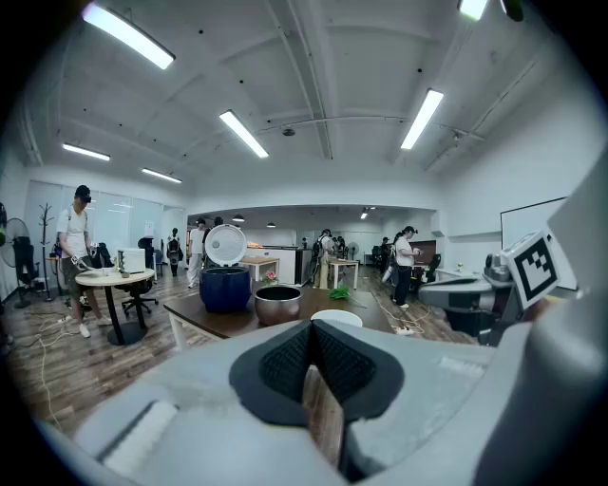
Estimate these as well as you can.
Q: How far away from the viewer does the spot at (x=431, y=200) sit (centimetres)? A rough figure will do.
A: 266 centimetres
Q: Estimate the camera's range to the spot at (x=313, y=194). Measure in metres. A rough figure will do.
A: 3.39 metres
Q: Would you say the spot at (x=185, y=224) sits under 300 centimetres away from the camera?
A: no
